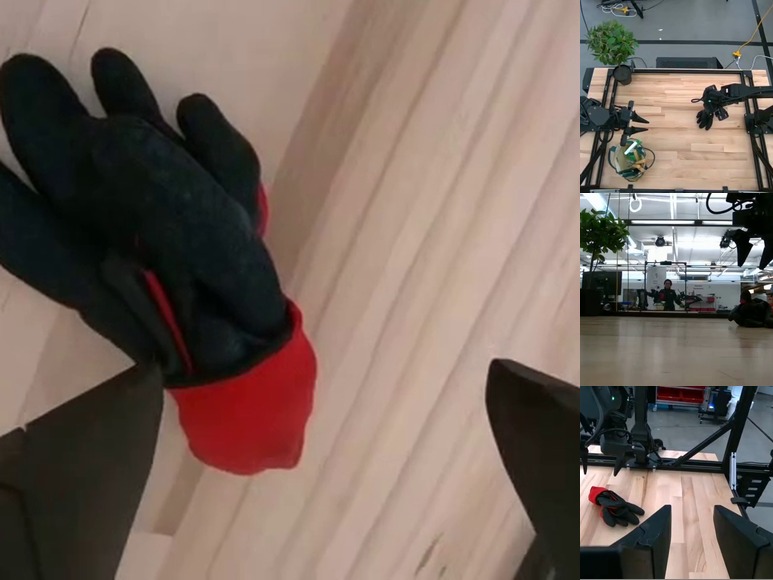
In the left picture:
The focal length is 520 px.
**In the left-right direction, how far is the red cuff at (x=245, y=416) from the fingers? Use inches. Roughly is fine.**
left 1 inch

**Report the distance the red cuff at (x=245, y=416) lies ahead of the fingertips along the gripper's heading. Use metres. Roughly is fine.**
0.08 metres

